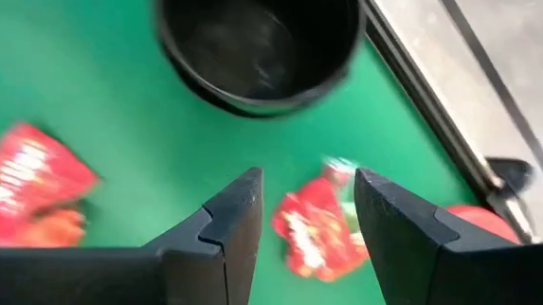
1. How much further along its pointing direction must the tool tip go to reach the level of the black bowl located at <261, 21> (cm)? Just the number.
24.2
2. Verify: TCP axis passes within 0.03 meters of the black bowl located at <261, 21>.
no
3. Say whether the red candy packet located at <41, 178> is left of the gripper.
yes
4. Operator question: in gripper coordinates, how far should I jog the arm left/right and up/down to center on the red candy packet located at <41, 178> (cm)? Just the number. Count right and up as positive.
[-21.2, -6.6]
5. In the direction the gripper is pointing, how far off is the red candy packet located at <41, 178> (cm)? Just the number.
12.4
